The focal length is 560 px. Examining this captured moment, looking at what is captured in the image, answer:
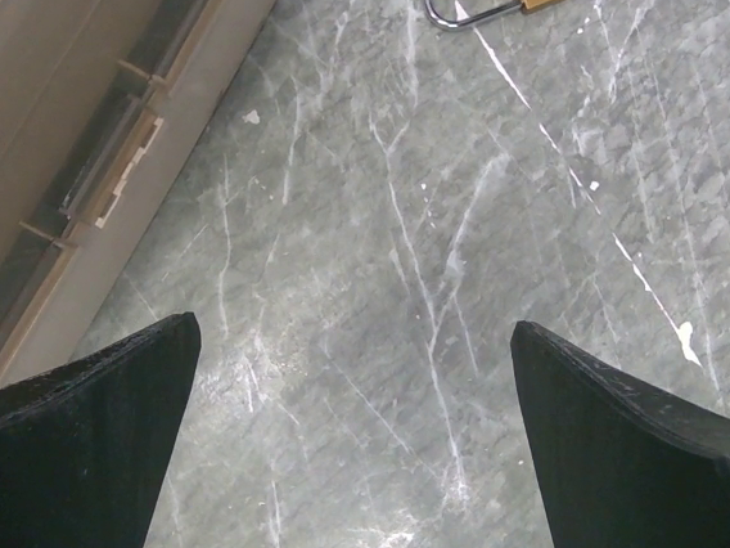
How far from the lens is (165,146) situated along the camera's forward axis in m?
0.340

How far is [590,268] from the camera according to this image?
1.327ft

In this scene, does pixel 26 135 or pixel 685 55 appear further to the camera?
pixel 685 55

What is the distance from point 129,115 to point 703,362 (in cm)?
41.4

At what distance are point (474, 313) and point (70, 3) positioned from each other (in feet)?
0.986

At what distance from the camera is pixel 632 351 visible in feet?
1.312

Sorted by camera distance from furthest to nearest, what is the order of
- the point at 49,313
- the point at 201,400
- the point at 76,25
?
the point at 201,400 > the point at 49,313 > the point at 76,25

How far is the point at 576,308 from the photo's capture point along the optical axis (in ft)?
1.319

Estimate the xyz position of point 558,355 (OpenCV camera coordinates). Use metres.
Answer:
(0.040, 0.017, 0.113)

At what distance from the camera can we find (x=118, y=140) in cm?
28.7

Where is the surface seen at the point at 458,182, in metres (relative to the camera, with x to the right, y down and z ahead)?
(0.069, -0.068, 0.409)

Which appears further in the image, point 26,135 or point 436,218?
point 436,218

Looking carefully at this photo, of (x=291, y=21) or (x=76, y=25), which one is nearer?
(x=76, y=25)

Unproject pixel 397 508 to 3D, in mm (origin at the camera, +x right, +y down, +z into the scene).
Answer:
(23, 164, 390)

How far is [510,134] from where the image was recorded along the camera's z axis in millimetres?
412

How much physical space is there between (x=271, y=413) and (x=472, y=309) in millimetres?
161

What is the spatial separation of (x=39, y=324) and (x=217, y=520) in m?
0.183

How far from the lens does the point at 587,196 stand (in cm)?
40.9

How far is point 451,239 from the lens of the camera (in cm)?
40.6

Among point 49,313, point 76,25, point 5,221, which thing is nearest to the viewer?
point 76,25

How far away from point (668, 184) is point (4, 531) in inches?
17.59

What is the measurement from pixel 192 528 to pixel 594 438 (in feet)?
1.200

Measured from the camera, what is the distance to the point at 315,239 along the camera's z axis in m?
0.405
